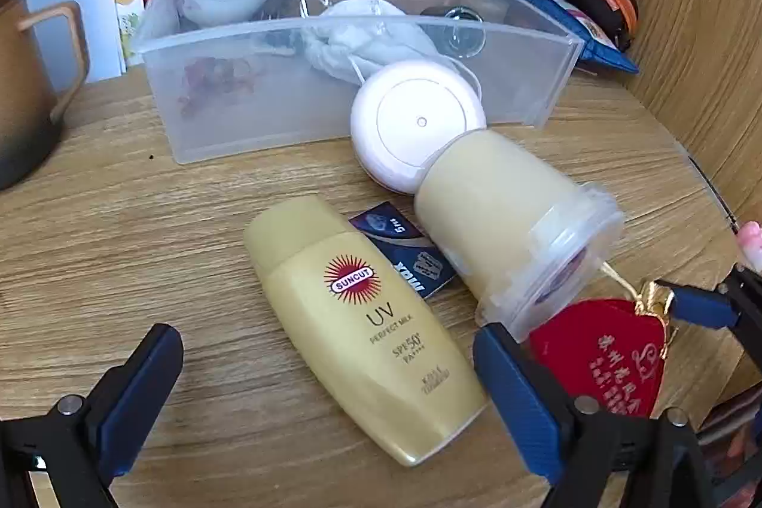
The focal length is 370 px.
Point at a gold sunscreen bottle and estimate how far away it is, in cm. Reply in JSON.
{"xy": [370, 338], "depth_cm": 10.6}
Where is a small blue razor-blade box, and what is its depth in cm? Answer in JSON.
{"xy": [413, 255], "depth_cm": 15.2}
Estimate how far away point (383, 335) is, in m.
0.106
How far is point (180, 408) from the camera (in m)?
0.110
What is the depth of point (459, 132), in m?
0.150
